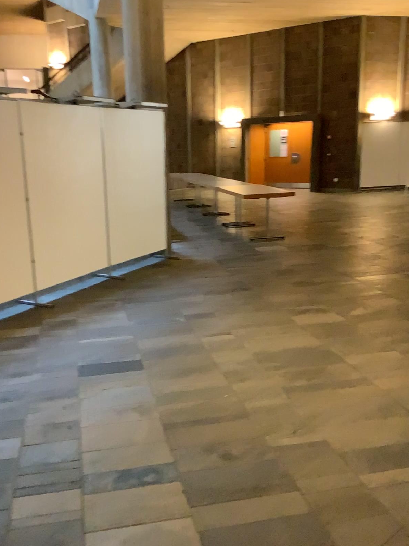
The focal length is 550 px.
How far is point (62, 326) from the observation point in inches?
184

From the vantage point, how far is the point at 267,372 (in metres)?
3.77

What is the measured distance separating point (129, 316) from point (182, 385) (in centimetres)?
143

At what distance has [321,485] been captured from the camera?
8.36 feet

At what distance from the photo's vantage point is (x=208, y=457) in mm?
2784

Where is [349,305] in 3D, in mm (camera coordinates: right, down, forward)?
(1286, 289, 4907)

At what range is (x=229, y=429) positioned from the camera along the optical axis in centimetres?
306

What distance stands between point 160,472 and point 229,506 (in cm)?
41

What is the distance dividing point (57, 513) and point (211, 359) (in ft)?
5.98

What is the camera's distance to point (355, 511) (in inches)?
93.2

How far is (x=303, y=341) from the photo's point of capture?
4262 mm

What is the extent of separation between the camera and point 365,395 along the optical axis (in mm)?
3422

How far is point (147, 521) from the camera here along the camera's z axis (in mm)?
2306

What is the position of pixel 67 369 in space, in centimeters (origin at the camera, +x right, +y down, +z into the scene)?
(-96, 68, 381)

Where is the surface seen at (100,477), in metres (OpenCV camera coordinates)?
(-0.49, 0.97, 2.60)
